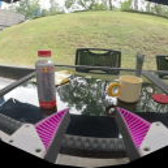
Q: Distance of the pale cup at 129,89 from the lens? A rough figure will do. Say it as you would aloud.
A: Thirty-seven centimetres.
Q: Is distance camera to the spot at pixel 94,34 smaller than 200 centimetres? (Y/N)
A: N.
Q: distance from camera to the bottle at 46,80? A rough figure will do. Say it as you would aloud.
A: Thirty-one centimetres.
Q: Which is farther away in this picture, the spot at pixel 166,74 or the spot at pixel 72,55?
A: The spot at pixel 72,55.
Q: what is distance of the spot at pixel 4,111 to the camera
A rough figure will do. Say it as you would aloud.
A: Twenty-nine centimetres.
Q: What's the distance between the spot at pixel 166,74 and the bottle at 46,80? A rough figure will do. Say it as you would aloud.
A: Ninety centimetres.
